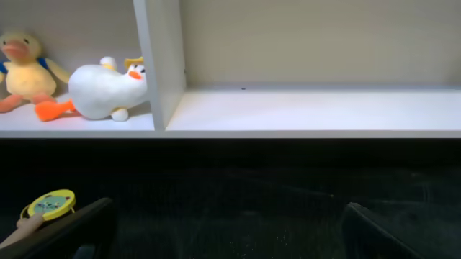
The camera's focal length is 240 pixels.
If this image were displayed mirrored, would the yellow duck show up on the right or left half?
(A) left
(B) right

B

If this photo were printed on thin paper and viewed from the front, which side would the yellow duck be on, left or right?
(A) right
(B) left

B

